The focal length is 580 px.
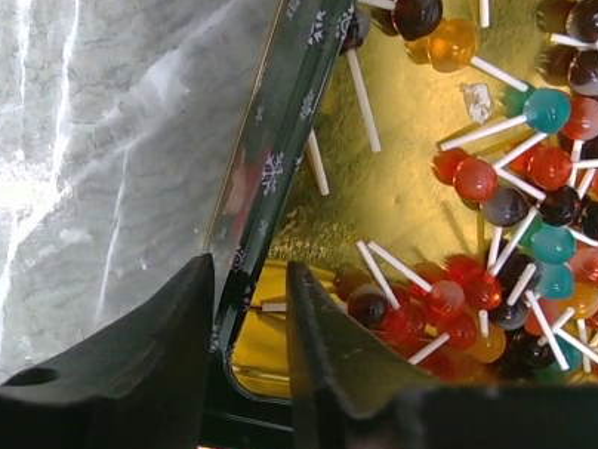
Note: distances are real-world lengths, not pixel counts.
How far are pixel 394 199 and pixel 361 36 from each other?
2.25 inches

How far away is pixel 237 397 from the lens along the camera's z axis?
0.161 metres

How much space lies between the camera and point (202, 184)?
0.181m

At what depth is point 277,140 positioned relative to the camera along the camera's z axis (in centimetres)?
13.5

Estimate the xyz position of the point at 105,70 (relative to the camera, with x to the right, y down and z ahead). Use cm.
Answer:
(-5.5, -4.4, 16.1)

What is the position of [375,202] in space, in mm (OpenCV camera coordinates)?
(25, -7, 194)

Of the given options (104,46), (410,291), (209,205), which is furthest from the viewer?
(410,291)

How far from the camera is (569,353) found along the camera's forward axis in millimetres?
226

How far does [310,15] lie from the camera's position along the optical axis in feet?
0.434

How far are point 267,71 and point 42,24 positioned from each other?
0.063 meters

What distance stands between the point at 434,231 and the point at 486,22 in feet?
0.231

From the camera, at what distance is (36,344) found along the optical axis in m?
0.188

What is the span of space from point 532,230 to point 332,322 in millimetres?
134

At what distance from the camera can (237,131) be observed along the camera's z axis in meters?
0.178

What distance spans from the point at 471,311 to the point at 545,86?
8.0cm

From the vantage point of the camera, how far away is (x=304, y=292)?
11.6 centimetres

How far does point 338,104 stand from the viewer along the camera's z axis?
17.7 cm

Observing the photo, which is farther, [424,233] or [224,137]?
[424,233]

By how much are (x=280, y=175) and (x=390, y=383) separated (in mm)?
72

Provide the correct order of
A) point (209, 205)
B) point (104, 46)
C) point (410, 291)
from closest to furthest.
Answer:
point (104, 46) → point (209, 205) → point (410, 291)

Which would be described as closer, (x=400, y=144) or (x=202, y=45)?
(x=202, y=45)

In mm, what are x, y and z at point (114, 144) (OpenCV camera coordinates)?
(-55, -24, 169)

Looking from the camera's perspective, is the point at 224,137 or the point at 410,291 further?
the point at 410,291
